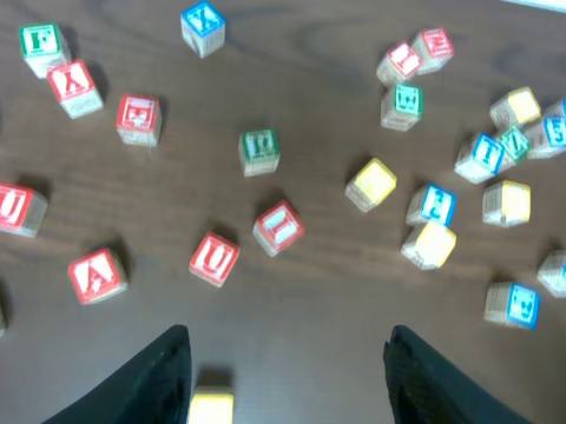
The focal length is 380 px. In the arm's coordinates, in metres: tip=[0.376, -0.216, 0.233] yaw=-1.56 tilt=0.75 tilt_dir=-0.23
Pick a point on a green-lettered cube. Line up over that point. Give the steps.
Green-lettered cube: pixel (257, 143)
Where the gripper would land: (223, 324)
Gap right in the image ≈ 0.020 m
Gap up in the image ≈ 0.151 m
Image right, in the arm's axes = (cos(yaw), sin(yaw)) = (cos(-1.56), sin(-1.56)) = (0.011, -1.000)
Image up, in the arm's axes = (-sin(yaw), cos(yaw)) = (1.000, 0.011)
Move = gap right · image right + gap up · image up = 0.020 · (0.011, -1.000) + 0.151 · (1.000, 0.011) = (0.151, -0.018) m
Target = tip + move = (0.376, -0.216) + (0.151, -0.018) = (0.527, -0.234) m
Distance to move = √(0.151² + (-0.018)²) = 0.152 m
Already lined up (within 0.02 m)? 0.152 ≥ 0.02, so no
